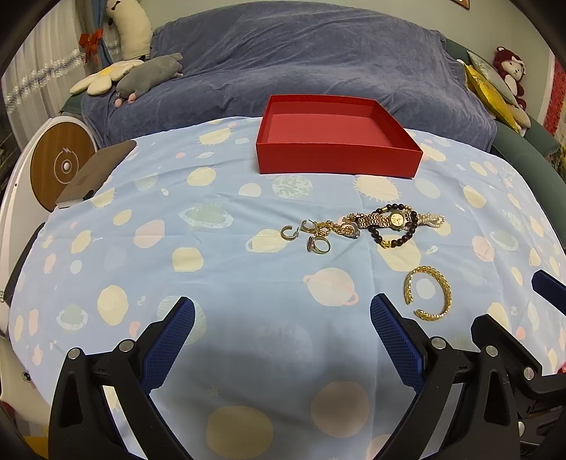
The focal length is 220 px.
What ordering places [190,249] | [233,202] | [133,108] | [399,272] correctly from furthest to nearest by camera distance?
1. [133,108]
2. [233,202]
3. [190,249]
4. [399,272]

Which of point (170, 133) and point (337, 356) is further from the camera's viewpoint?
point (170, 133)

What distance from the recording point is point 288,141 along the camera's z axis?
1.169 feet

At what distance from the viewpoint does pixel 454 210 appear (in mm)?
254

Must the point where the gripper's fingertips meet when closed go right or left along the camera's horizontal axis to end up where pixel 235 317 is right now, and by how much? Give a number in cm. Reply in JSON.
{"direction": "left", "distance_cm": 4.2}

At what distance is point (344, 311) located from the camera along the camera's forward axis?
0.177 m

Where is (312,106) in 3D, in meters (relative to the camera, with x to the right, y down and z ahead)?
(0.062, -0.289, 0.419)

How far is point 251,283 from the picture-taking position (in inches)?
7.72

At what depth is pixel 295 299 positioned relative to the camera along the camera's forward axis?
0.186m

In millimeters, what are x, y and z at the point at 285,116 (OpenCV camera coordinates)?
(2, -267, 429)

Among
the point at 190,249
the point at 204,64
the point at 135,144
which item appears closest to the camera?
the point at 190,249

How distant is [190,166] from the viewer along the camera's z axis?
31.9 centimetres

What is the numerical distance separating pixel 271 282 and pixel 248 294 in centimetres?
2.4

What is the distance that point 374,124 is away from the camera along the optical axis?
40.5 centimetres

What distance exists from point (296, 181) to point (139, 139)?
1.438 ft

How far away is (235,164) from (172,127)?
0.737m

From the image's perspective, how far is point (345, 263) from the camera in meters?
0.208

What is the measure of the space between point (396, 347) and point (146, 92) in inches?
50.62

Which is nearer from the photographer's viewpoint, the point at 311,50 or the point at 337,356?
the point at 337,356

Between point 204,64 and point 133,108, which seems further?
point 204,64

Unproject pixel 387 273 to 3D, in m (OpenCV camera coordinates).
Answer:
(0.102, 0.035, 0.199)

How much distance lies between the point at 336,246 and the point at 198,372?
17.7cm

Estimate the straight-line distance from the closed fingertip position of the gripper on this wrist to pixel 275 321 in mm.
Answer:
56

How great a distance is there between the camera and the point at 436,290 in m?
0.183

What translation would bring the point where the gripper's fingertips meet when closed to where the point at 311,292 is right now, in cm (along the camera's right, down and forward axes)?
(2.4, 1.4, 6.0)

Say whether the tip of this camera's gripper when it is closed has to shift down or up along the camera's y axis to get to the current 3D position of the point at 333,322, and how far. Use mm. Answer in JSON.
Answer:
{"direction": "down", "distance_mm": 36}

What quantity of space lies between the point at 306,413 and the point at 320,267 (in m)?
0.133
